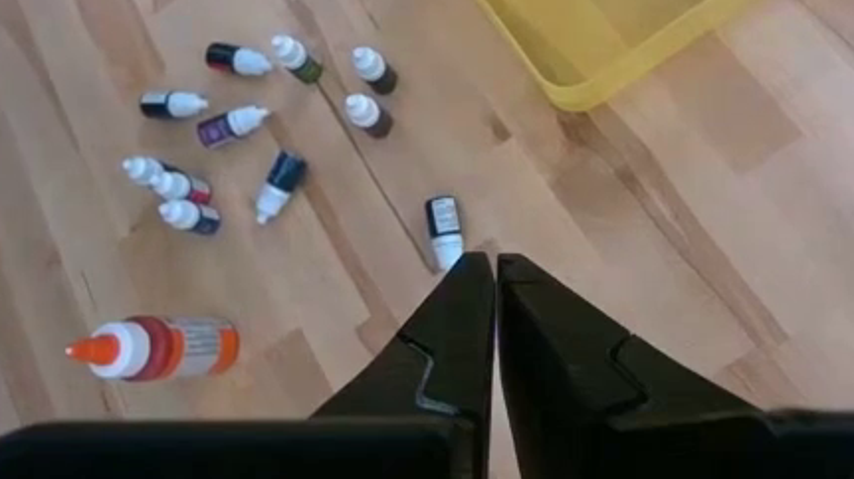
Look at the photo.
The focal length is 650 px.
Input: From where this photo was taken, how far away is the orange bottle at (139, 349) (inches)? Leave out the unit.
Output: 13
